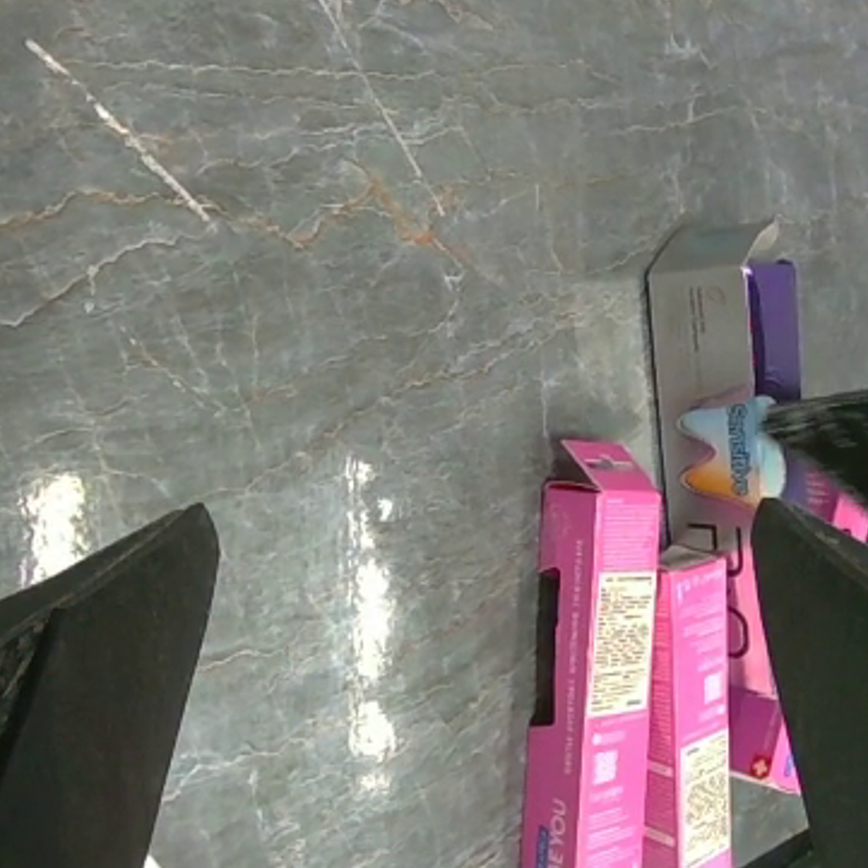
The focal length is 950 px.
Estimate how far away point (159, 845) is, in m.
0.272
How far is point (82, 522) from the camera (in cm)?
25.6
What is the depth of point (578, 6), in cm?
38.4
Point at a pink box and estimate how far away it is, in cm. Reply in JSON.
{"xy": [587, 736], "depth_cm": 34.9}
